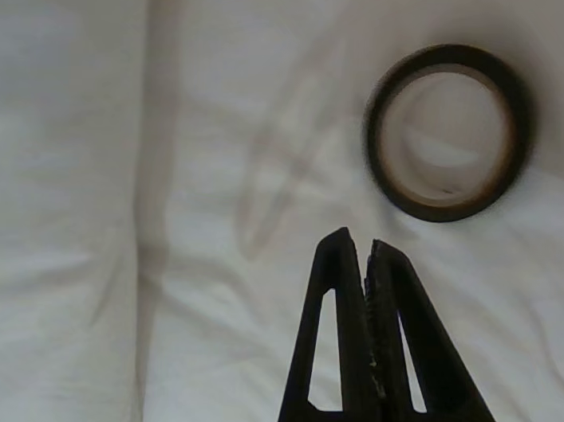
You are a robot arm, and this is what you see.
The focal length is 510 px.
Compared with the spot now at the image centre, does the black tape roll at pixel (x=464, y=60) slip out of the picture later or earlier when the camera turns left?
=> earlier
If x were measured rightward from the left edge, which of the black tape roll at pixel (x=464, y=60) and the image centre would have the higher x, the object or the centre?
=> the object
